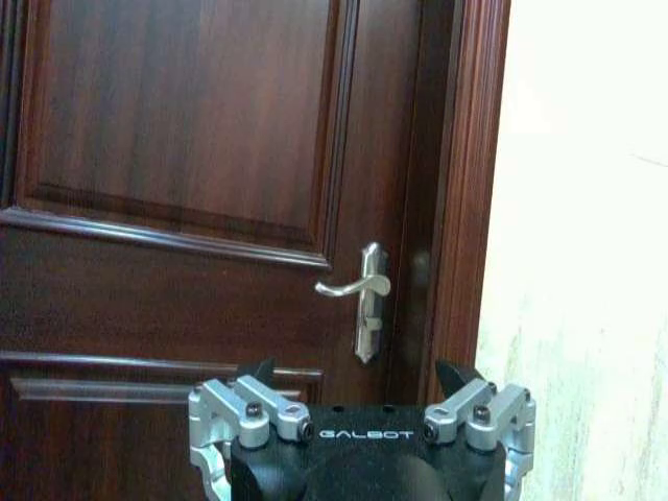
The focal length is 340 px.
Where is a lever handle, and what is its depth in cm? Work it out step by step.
Position in the image: (374, 282)
Endpoints: (315, 286), (389, 285)
Size in the image = sqrt((389 - 315)^2 + (286 - 285)^2) = 74 px
Physical size ≈ 11.1 cm
Depth = focal length * physical size / size in the image = 340 * 11.1 / 74 = 51.0 cm
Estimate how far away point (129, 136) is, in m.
0.441
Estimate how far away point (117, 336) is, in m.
0.436
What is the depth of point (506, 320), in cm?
49.8
